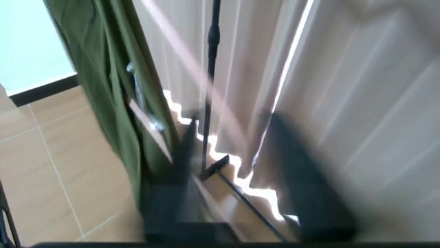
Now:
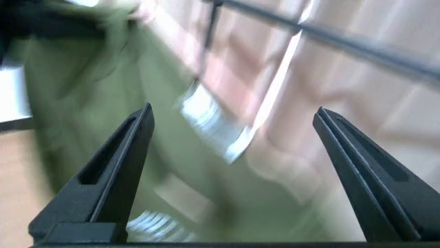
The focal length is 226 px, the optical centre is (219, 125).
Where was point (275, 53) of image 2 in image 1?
out of view
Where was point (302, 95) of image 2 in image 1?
[340, 15]
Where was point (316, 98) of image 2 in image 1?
[359, 15]
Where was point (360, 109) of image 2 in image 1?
[420, 21]
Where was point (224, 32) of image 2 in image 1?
out of view
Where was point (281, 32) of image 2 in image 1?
out of view
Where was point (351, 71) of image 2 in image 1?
out of view
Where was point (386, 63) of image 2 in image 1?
out of view
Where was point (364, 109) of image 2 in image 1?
[426, 20]
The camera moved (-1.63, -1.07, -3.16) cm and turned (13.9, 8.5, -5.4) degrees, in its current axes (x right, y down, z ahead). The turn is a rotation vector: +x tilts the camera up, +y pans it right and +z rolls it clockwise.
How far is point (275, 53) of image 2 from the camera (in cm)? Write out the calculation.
Match in image 1: out of view, so can't triangulate
Estimated depth ≈ 59.2 cm
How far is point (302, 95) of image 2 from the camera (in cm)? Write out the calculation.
Match in image 1: (340, 15)
Lens distortion: small
Without the rotation = (340, 15) rotated by (-13.9, -8.5, 5.4) degrees = (299, 90)
Parallax in y = 90 - 95 = -5 px, too small to triangulate
Estimated depth ≈ 57.8 cm
